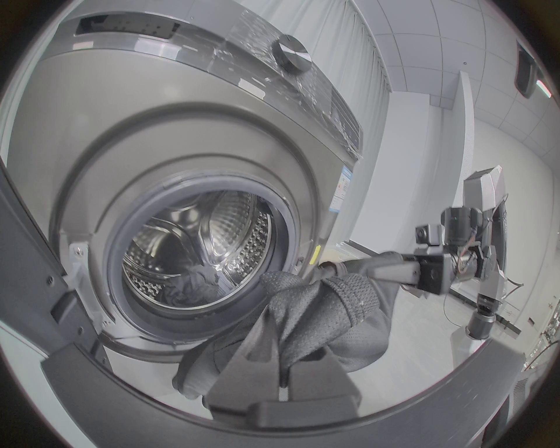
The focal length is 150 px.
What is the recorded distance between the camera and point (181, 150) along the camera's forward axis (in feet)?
0.415

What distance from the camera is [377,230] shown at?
2.034 m

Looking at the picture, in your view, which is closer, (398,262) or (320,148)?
(398,262)

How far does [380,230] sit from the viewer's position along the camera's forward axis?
2.006 m

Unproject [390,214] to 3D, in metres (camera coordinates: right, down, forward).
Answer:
(1.612, -0.130, 1.895)

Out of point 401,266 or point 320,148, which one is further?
point 320,148

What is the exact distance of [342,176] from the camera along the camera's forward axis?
13.12 inches

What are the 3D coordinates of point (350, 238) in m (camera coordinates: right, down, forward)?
(1.168, 0.247, 2.349)

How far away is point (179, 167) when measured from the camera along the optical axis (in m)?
0.132

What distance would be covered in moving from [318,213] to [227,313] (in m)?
0.314

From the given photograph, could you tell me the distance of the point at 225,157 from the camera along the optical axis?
0.161 m

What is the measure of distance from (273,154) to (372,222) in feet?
7.762

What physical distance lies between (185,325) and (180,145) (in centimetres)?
31.9

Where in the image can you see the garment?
(327, 303)

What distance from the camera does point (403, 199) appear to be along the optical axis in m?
1.748

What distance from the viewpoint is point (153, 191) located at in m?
0.120

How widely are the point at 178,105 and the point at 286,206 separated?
0.660 feet

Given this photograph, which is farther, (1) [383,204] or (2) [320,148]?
(1) [383,204]
